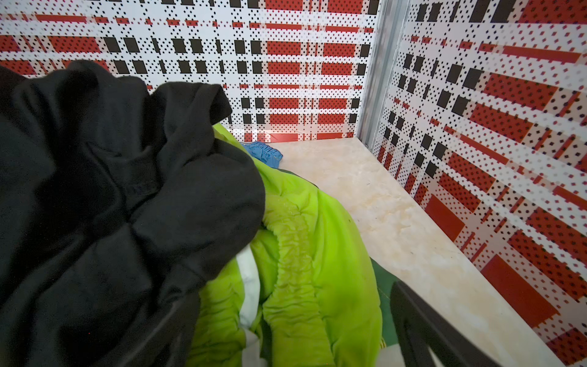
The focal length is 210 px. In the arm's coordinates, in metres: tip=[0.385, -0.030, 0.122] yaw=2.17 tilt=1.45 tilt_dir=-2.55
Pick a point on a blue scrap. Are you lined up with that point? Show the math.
Blue scrap: at (263, 152)
Where the gripper would land, going straight down: below the image
Error right in the image: about -0.053 m
Error up in the image: about 0.297 m
Image right, in the arm's axes = (cos(yaw), sin(yaw)) = (cos(2.17), sin(2.17)) = (-0.564, 0.826)
Image up, in the arm's axes = (-sin(yaw), cos(yaw)) = (-0.826, -0.564)
Move = error right * image right + error up * image up = -0.053 * (-0.564, 0.826) + 0.297 * (-0.826, -0.564) = (-0.215, -0.211) m
New position = tip + move = (0.385, -0.030) + (-0.215, -0.211) = (0.170, -0.241) m
Length of the move = sqrt((-0.215)^2 + (-0.211)^2) = 0.301 m
Lined up (within 0.02 m)? 0.301 >= 0.02, so no
